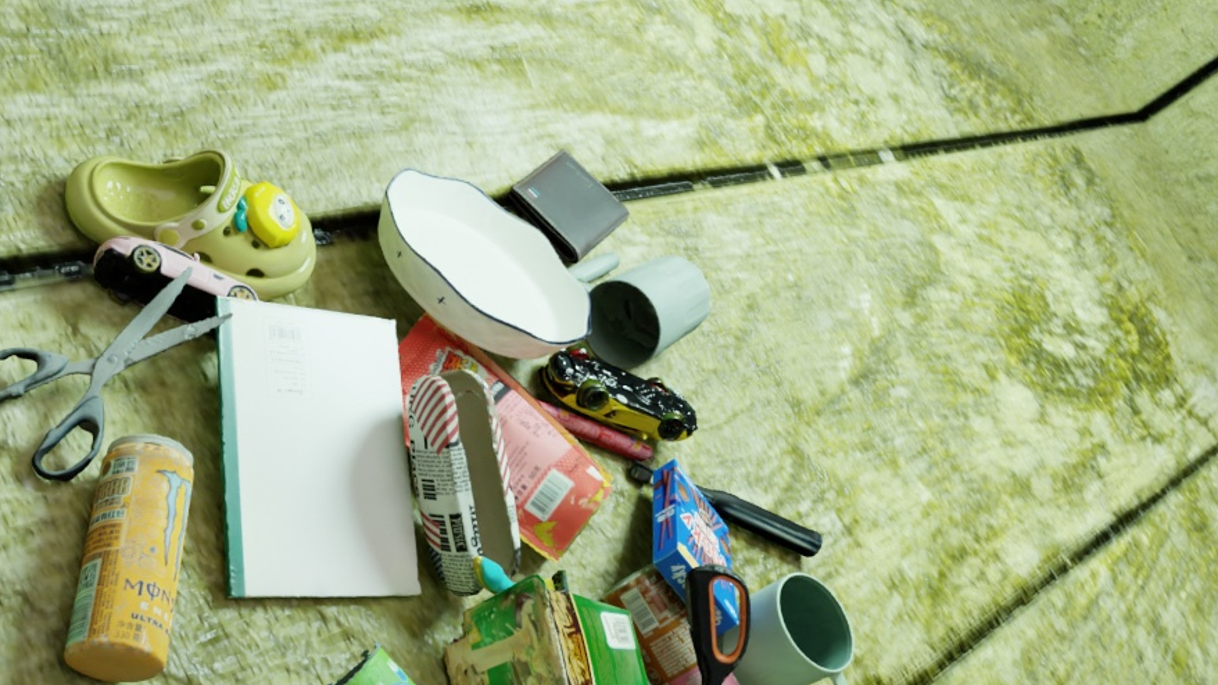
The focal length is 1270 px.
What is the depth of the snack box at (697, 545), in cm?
104.8
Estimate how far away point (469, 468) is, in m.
0.880
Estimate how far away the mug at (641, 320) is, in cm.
118.3
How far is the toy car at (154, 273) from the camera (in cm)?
89.8
